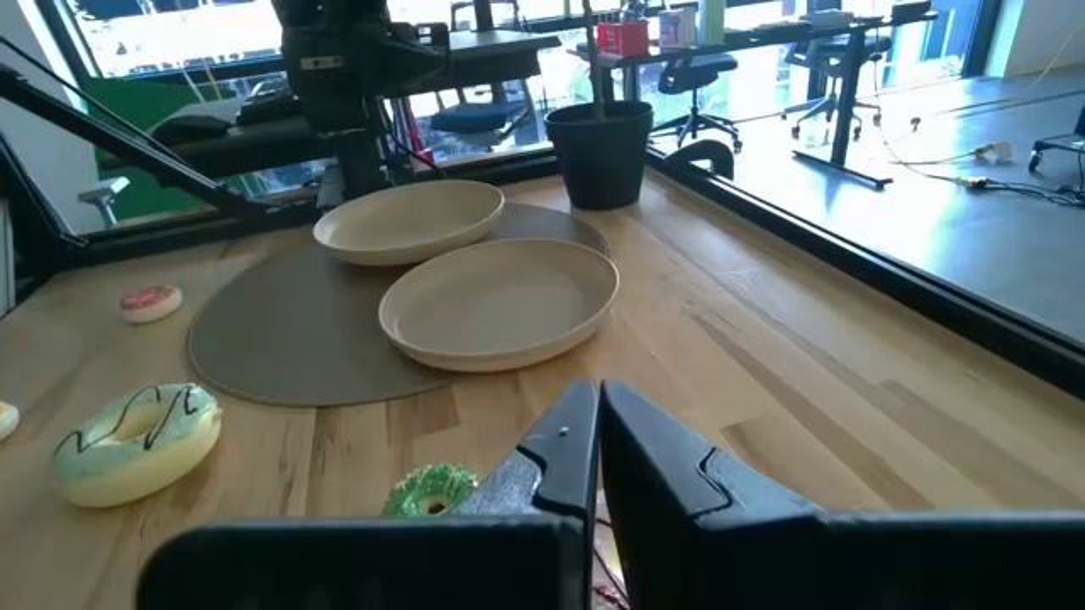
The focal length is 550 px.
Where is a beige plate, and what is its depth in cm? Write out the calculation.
Position in the image: (499, 305)
Edges: (380, 305), (609, 305)
Size in pixels = 609 − 380 = 229 px
Real size ≈ 17.8 cm
Depth = focal length × real size ÷ size in pixels = 550 × 17.8 ÷ 229 = 42.8 cm
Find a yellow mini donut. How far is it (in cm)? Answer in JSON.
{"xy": [144, 441], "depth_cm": 29.9}
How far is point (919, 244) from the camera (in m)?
2.325
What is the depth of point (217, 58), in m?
3.019
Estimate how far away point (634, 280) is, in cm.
46.6
